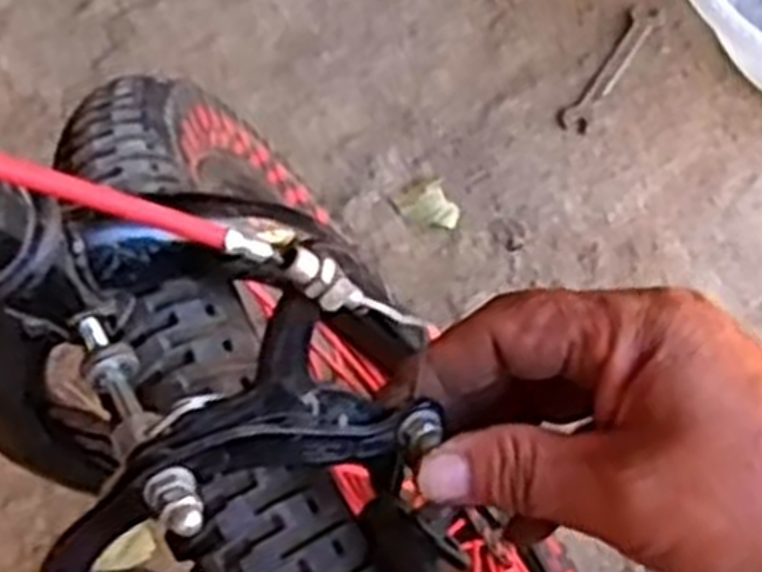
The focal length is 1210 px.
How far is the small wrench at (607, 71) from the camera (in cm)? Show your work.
Edge pixels: (650, 8), (565, 132)
True size across the line of sight ≈ 12.8 cm
Size in pixels = √((650 - 565)² + (132 - 8)²) = 150 px
Distance from the camera = focal length · true size / size in pixels = 1210 · 12.8 / 150 = 103.3 cm
